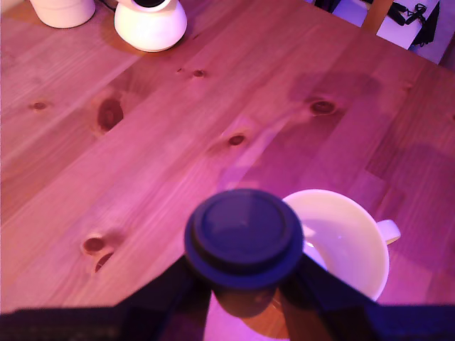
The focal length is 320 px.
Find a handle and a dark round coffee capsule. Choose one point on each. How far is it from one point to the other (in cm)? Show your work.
Handle: pixel (387, 229), depth ≈ 22.5 cm
Dark round coffee capsule: pixel (244, 234), depth ≈ 8.3 cm
Offset across the image ≈ 10.9 cm
Depth offset = 22.5 - 8.3 = 14.2 cm
Total distance = √(offset across the image² + depth offset²) = √(10.9² + 14.2²) = 17.9 cm
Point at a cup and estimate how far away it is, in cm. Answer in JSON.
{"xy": [348, 241], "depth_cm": 23.1}
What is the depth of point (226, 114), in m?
0.344
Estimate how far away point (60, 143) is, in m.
0.315
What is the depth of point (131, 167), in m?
0.307
